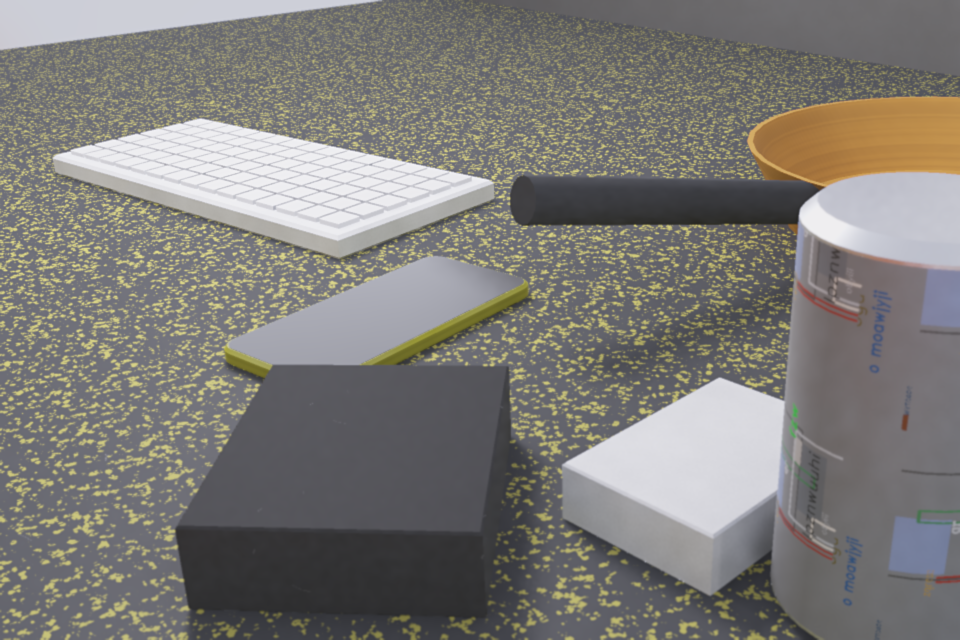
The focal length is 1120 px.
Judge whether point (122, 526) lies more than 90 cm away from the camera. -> no
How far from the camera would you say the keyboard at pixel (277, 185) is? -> about 69.1 cm
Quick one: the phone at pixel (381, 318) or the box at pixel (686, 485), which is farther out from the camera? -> the phone
